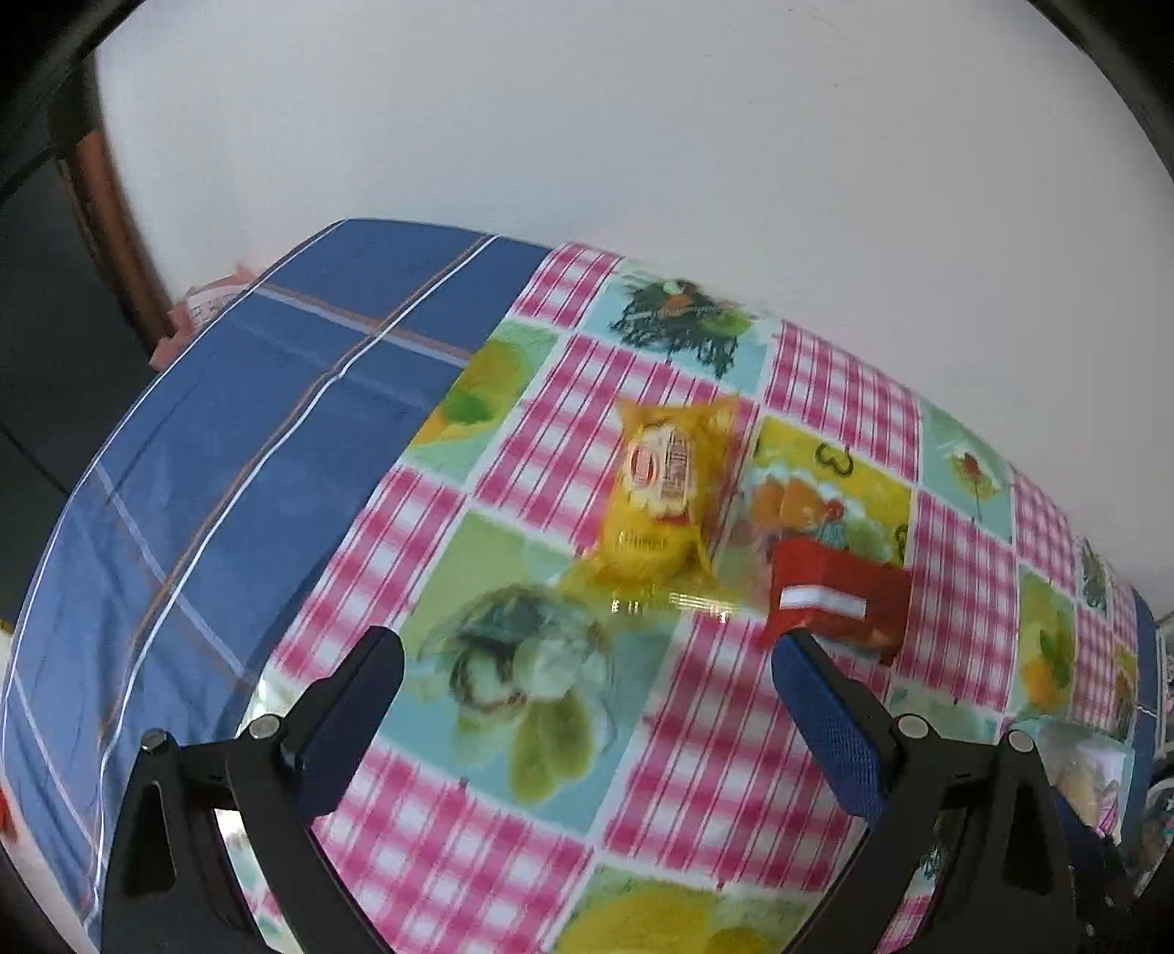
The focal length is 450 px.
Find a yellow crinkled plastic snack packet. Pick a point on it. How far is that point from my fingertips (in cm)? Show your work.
Where the fingertips would meet: at (584, 622), depth: about 13.1 cm
Yellow crinkled plastic snack packet: at (674, 452), depth: about 18.0 cm
Forward = object depth - fingertip depth = 18.0 - 13.1 = 4.9 cm
Right of the fingertips: about 3.7 cm
Down from the fingertips: about -5.6 cm
Total distance = sqrt(forward^2 + right^2 + down^2) = sqrt(4.9^2 + 3.7^2 + (-5.6)^2) = 8.3 cm
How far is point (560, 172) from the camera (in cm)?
27.7
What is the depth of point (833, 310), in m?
0.27
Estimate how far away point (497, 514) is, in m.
0.22
